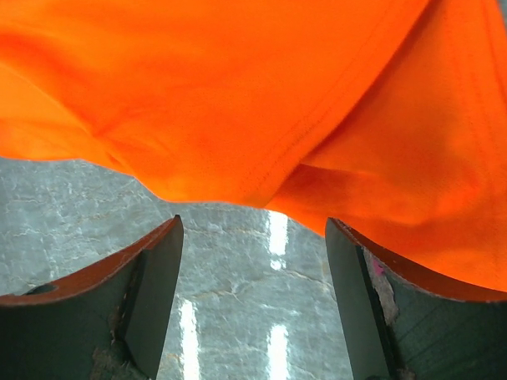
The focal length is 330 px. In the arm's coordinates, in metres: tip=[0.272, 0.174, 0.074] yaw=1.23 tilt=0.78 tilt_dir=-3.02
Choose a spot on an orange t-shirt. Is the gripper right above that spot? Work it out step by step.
Orange t-shirt: at (361, 102)
Spot straight below the gripper: (282, 206)
Error right in the image: about 0.038 m
Error up in the image: about 0.056 m
Image right, in the arm's axes = (cos(yaw), sin(yaw)) = (cos(1.23), sin(1.23)) = (0.334, 0.942)
Image up, in the arm's axes = (-sin(yaw), cos(yaw)) = (-0.942, 0.334)
Move = error right * image right + error up * image up = 0.038 * (0.334, 0.942) + 0.056 * (-0.942, 0.334) = (-0.040, 0.054) m
New position = tip + move = (0.272, 0.174) + (-0.040, 0.054) = (0.232, 0.228) m
Length of the move = sqrt((-0.040)^2 + 0.054^2) = 0.067 m
Lined up (within 0.02 m)? 0.067 >= 0.02, so no
